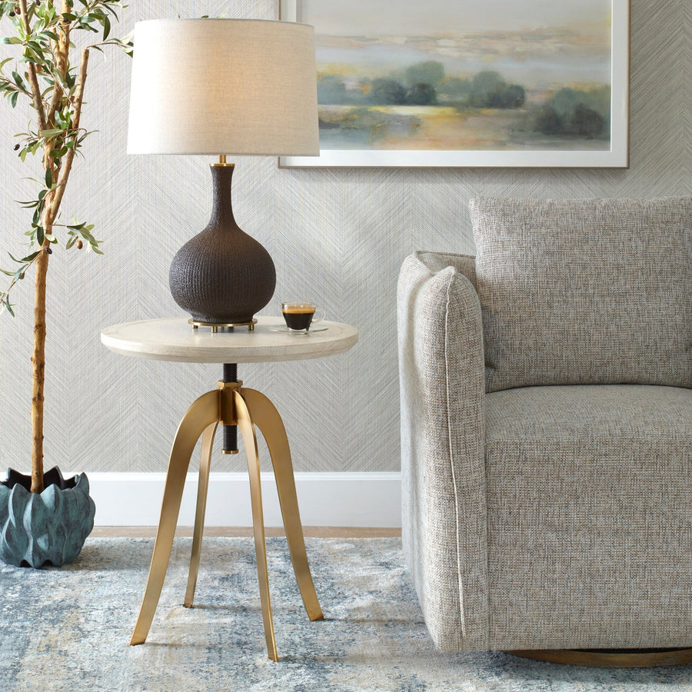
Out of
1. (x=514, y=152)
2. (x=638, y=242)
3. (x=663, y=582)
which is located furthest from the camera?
(x=514, y=152)

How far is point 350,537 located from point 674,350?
1034 mm

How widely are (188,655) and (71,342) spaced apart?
1.13m

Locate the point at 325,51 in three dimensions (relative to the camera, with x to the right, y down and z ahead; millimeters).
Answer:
(-59, -845, 2348)

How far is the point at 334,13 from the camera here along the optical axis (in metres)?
2.33

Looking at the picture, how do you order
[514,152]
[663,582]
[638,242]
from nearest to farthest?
[663,582], [638,242], [514,152]

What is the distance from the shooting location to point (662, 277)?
76.4 inches

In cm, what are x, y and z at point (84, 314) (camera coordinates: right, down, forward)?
(-78, -10, 244)

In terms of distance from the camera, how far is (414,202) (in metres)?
2.41

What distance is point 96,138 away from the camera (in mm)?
2389

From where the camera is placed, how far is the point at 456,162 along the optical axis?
93.4 inches

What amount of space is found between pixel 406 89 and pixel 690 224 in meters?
0.88

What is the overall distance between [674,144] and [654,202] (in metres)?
0.45

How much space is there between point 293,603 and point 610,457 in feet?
2.72

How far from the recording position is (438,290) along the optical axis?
1.53 meters

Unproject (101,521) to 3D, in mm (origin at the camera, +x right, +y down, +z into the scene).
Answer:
(-741, 533, 2480)

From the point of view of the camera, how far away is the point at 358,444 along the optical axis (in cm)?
247

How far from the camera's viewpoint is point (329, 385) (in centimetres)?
245

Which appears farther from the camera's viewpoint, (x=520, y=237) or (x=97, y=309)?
(x=97, y=309)

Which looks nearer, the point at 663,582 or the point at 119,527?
the point at 663,582

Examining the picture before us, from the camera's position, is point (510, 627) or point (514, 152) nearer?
point (510, 627)

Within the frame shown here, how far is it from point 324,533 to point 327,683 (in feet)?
2.79

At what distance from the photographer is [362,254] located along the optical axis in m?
2.42
